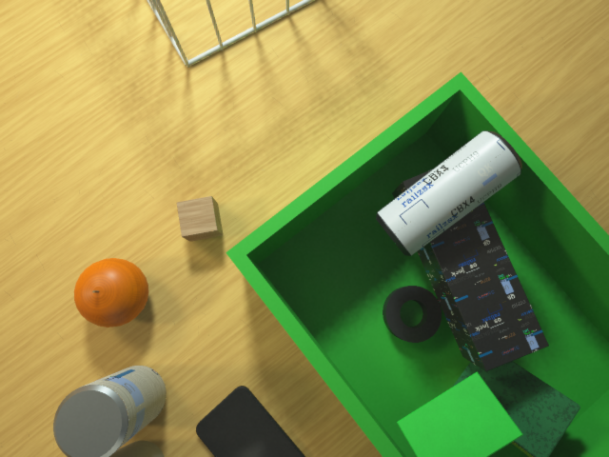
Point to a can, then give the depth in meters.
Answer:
[450, 191], 0.390 meters

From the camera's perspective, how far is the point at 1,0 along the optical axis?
57.8 cm

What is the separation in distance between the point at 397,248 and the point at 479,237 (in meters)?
0.122

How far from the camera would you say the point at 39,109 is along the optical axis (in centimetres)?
55.4

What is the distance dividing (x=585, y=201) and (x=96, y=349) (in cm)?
62.7

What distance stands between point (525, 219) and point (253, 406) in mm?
377

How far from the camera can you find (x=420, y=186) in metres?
0.406

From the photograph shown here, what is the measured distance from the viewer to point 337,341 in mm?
511

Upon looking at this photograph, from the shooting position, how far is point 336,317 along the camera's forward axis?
1.692 feet

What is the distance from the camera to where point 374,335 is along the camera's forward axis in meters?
0.513

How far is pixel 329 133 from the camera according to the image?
21.88 inches

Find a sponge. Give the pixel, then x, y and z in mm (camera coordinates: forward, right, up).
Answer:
(528, 406), at (439, 228, -181)

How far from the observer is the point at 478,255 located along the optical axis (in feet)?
1.387

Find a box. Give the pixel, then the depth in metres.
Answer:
[480,290], 0.420 metres

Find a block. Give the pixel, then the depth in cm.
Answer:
(199, 219), 49.3 cm

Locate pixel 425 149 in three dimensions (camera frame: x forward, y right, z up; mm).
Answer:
(551, 155, 101)

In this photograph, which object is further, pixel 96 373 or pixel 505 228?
pixel 505 228

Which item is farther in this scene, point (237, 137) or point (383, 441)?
point (237, 137)

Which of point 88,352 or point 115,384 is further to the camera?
point 88,352

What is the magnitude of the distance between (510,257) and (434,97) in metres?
0.228

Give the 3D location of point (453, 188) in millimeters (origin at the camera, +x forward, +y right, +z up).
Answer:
(390, 134, 36)
